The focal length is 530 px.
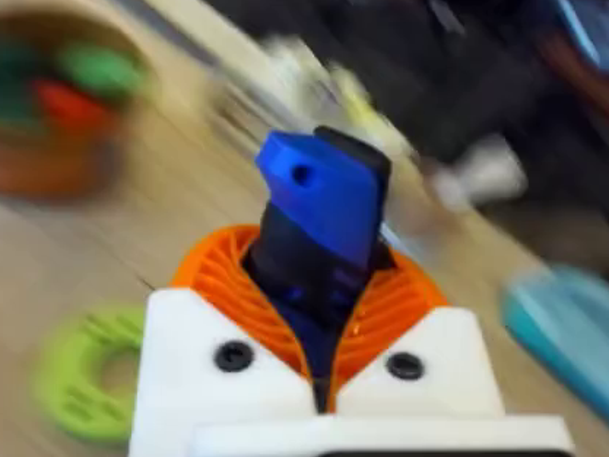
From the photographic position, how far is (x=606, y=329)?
0.475 m

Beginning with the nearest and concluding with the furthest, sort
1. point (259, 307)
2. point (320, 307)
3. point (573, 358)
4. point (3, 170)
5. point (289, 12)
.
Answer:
1. point (259, 307)
2. point (320, 307)
3. point (3, 170)
4. point (573, 358)
5. point (289, 12)

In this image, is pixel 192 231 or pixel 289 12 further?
pixel 289 12

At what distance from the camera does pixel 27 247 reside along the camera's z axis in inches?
14.86

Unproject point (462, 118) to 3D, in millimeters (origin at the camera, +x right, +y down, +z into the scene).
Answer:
(713, -497, 2396)

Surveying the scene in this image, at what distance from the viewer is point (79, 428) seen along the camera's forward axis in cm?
31.2

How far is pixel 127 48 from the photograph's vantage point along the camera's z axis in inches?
15.69

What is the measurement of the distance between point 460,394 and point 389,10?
111.67 inches

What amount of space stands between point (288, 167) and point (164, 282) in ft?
0.905

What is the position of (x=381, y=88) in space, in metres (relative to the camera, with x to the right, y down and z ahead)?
(0.333, -0.605, 2.281)

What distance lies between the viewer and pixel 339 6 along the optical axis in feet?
8.276

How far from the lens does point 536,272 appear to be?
585 mm

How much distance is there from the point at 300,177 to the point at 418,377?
67mm

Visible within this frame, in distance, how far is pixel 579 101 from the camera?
1.293 metres

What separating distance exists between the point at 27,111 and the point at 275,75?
0.225 m

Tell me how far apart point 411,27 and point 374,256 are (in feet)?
9.088

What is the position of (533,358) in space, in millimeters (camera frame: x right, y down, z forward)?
(221, 125, 513)

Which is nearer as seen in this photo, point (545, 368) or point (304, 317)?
point (304, 317)

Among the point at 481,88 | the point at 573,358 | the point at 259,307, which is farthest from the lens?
the point at 481,88

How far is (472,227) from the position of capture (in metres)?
0.584

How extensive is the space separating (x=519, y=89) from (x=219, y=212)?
8.824 ft

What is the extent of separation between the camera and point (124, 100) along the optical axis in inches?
15.45

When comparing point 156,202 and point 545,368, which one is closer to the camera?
point 156,202
